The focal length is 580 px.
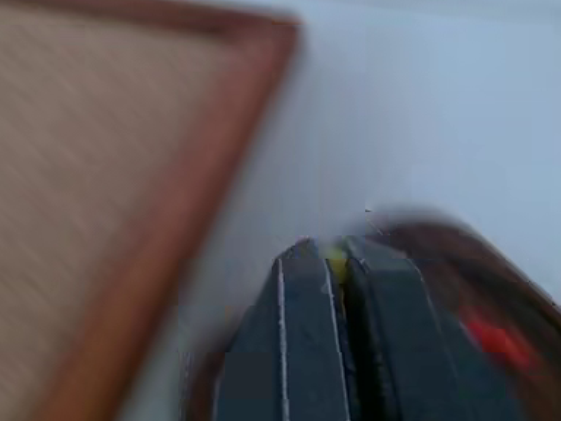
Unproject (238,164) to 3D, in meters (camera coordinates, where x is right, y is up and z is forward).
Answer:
(-0.013, 0.014, 0.172)

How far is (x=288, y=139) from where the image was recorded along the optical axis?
0.610 feet

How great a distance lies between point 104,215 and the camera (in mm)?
166

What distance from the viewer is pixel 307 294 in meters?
0.07

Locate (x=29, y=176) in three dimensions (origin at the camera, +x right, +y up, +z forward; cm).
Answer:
(-7.8, 1.1, 17.7)

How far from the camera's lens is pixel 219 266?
0.522 ft

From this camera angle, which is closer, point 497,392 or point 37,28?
point 497,392

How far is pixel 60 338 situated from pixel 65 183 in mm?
52

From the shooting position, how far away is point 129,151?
0.18m

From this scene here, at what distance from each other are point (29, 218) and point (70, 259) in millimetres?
21

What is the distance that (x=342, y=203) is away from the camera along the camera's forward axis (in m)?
0.17

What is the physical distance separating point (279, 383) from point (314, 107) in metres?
0.14

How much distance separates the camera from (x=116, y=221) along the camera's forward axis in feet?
0.54

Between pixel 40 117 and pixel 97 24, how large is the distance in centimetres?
4.9

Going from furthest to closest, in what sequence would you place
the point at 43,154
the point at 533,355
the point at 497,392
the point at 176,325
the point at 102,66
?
the point at 102,66 > the point at 43,154 > the point at 176,325 > the point at 533,355 > the point at 497,392

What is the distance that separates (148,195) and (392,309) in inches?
4.48

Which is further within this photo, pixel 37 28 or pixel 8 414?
pixel 37 28

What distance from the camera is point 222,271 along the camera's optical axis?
158mm

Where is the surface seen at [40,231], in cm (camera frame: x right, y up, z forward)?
(-6.9, -0.6, 16.4)

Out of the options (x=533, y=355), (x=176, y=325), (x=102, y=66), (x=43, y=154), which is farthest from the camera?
(x=102, y=66)

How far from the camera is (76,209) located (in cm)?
16.8

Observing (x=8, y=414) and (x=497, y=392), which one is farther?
(x=8, y=414)
